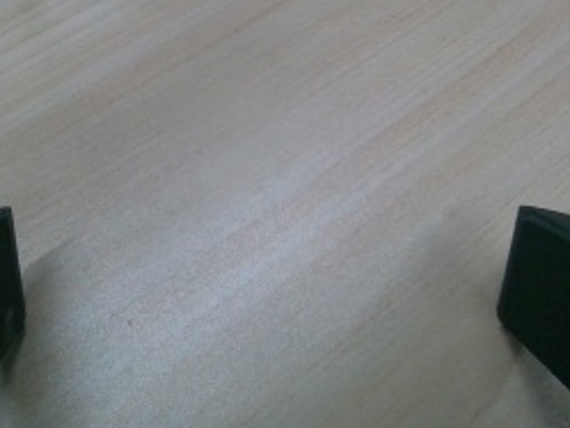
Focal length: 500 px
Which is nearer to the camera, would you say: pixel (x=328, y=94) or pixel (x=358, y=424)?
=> pixel (x=358, y=424)
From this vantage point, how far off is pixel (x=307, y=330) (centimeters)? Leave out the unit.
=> 10.1
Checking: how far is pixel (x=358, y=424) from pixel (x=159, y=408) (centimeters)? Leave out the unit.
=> 3.7
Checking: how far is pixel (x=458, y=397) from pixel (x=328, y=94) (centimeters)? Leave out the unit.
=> 7.3
